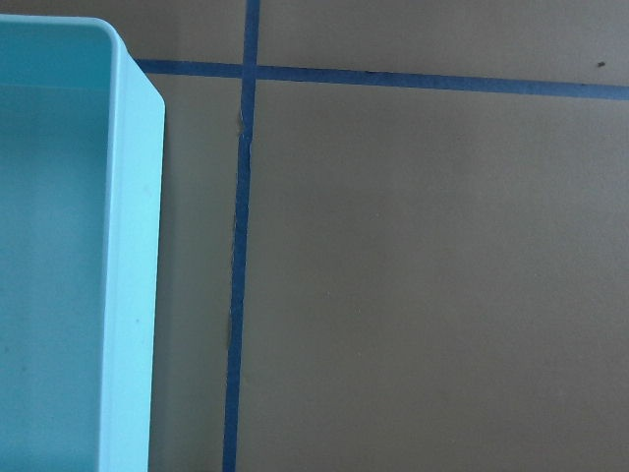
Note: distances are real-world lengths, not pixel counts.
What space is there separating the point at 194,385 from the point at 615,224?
345 mm

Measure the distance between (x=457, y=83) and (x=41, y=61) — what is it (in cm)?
28.7

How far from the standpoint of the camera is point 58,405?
0.34 metres

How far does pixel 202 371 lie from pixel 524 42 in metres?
0.35

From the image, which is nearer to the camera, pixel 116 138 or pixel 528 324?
pixel 116 138

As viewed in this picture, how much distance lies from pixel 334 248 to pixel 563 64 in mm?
223

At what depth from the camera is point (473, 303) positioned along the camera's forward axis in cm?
34.7

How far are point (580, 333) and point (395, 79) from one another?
0.24m

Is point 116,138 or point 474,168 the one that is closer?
point 116,138

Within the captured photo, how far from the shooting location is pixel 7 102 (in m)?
0.34

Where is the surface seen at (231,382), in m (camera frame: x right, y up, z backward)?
(-0.064, -0.112, -0.346)

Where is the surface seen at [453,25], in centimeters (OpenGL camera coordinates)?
(10.4, 15.8, -34.2)

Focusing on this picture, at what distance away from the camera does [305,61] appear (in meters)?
0.34

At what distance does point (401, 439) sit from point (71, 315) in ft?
0.88

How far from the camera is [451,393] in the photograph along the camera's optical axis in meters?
0.35

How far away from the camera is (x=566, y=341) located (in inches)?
13.73

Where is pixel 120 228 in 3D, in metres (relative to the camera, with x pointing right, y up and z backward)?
(-0.109, 0.003, -0.254)

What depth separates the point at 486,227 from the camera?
1.134 ft

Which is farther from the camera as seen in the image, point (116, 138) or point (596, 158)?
point (596, 158)

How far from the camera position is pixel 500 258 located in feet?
1.14

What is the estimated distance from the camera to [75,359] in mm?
340
